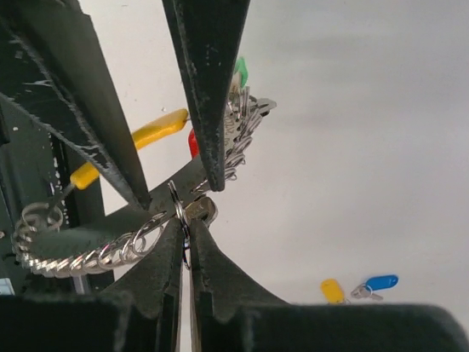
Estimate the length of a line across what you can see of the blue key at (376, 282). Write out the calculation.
Real span ≈ 4.8 cm
Opposite edges: (364, 285), (398, 279)
Span in pixels = √((398 - 364)² + (285 - 279)²) = 35 px
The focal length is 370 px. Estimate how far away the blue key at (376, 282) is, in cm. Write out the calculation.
Depth = focal length · real span / span in pixels = 370 · 4.8 / 35 = 50.7 cm
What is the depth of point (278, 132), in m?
0.375
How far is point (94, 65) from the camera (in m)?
0.110
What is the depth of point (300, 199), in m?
0.422
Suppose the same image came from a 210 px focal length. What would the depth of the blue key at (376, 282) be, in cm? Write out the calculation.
Depth = focal length · real span / span in pixels = 210 · 4.8 / 35 = 28.8 cm
